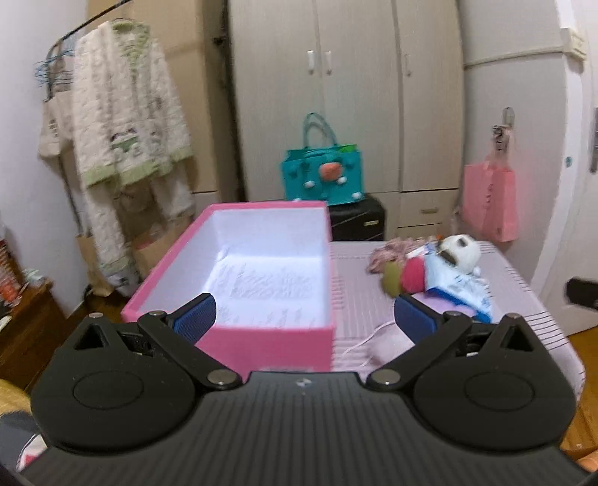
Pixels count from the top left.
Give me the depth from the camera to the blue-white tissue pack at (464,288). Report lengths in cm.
Approx. 33.2 centimeters.
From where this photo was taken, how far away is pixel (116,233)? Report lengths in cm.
Approx. 84.9 centimeters.
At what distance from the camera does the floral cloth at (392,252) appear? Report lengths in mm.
Approx. 442 millimeters.
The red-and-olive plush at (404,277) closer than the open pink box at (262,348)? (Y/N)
N.
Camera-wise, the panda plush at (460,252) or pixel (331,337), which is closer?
Pixel (331,337).
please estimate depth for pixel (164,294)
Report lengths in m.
Approx. 0.305 meters.
